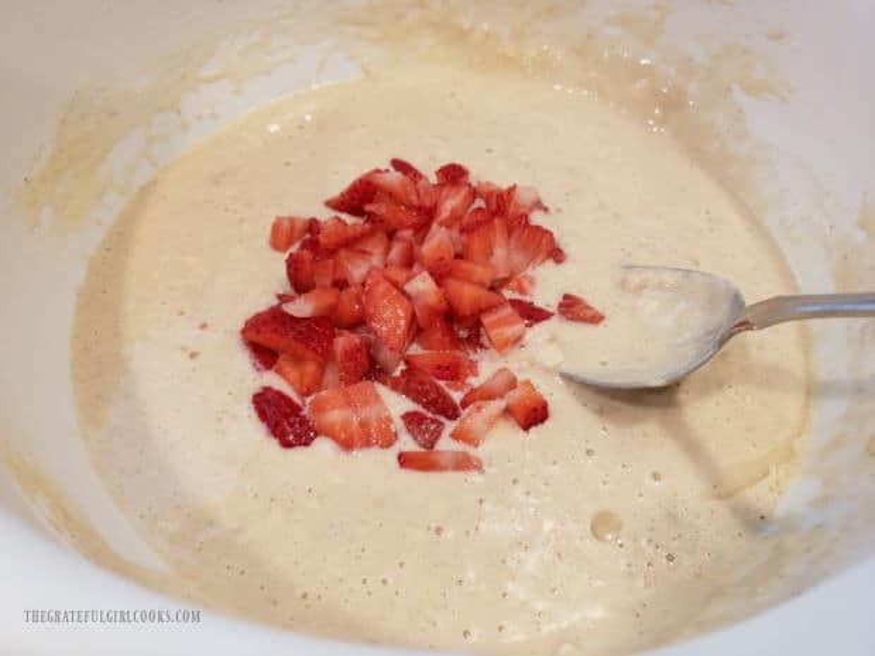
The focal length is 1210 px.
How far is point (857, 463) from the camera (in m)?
0.356
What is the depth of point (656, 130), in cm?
46.6
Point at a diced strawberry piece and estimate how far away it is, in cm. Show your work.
Position in the image: (291, 333)
Endpoints: (244, 325), (330, 342)
Span in the image = √((330 − 244)² + (342 − 325)²) = 88 px
Physical span ≈ 2.7 cm
Depth = focal length × physical span ÷ span in the image = 1210 × 2.7 ÷ 88 = 37.1 cm
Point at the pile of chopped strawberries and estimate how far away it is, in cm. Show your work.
Position in the image: (405, 315)
Endpoints: (275, 436), (535, 193)
Span in the image = √((535 − 275)² + (436 − 193)²) = 356 px
Physical span ≈ 11.2 cm
Depth = focal length × physical span ÷ span in the image = 1210 × 11.2 ÷ 356 = 38.1 cm
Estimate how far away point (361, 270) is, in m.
0.388
